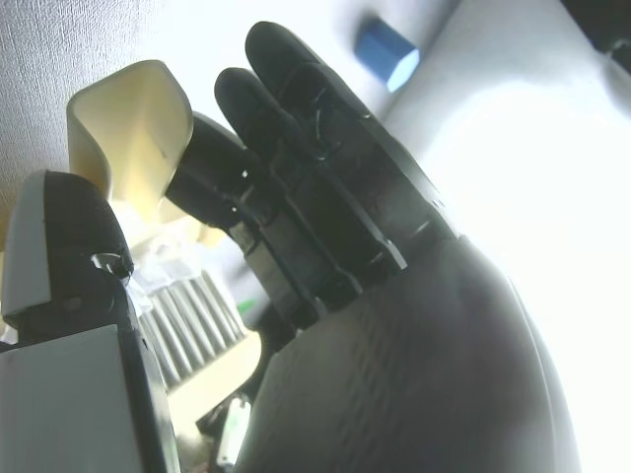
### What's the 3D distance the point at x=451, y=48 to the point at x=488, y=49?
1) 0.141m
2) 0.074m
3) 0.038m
3)

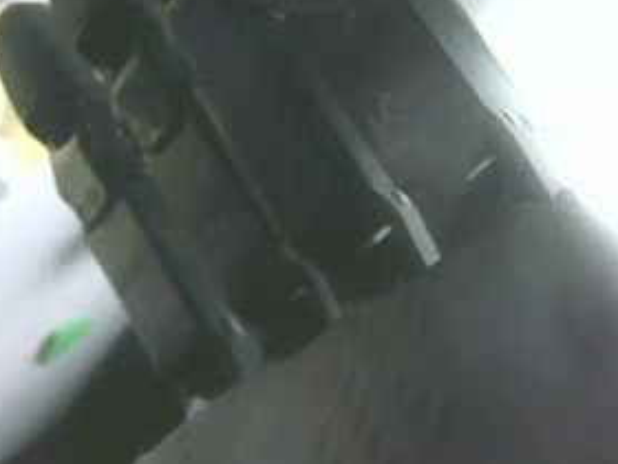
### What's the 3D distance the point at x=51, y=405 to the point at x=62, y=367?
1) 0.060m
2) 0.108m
2)

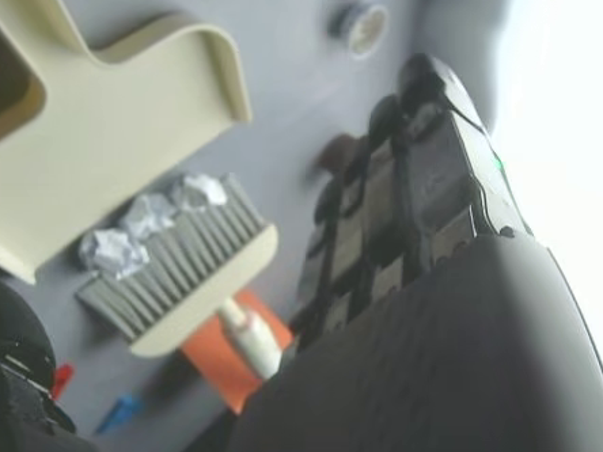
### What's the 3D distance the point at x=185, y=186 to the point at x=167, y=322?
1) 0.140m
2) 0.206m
1)

